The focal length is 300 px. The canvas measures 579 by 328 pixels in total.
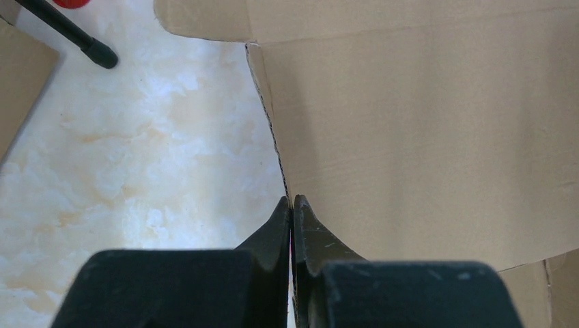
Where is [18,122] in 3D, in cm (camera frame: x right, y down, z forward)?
(-23.4, -3.5, 24.7)

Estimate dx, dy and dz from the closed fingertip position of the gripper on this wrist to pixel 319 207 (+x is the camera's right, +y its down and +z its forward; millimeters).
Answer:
(16, 8, 38)

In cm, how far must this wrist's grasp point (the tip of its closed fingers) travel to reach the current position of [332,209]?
4.7

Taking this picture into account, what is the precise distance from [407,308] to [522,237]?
0.817ft

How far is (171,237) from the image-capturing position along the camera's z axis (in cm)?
26.7

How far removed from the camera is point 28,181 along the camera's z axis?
25.3 cm

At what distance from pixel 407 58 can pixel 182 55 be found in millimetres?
206

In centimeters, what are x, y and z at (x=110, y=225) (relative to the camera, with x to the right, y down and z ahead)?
(-16.4, 5.4, 26.0)

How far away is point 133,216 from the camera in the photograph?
10.37 inches

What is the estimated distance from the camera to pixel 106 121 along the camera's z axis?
26.7 centimetres

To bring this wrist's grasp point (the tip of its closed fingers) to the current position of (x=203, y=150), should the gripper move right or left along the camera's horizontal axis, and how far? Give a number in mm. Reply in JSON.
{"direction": "left", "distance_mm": 85}

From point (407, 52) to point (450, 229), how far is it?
12.4 cm

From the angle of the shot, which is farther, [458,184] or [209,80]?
[209,80]

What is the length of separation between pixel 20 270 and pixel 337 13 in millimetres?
324

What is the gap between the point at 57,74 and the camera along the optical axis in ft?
0.87

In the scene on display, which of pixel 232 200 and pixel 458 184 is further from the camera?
pixel 232 200

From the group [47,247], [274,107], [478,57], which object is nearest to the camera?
[274,107]

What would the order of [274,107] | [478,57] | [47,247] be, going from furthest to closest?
[47,247], [478,57], [274,107]

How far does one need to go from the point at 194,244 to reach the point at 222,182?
61mm

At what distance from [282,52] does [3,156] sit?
0.849 ft

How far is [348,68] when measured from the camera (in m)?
0.18

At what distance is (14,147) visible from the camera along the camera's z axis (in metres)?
0.25

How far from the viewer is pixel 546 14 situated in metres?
0.20

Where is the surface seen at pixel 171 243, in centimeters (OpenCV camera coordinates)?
(-11.2, 7.2, 26.6)

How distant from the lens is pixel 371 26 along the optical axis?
18.6cm

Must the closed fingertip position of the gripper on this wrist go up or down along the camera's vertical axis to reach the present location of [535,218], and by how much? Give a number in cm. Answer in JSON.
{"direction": "down", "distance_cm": 2.1}

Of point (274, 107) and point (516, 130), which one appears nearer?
point (274, 107)
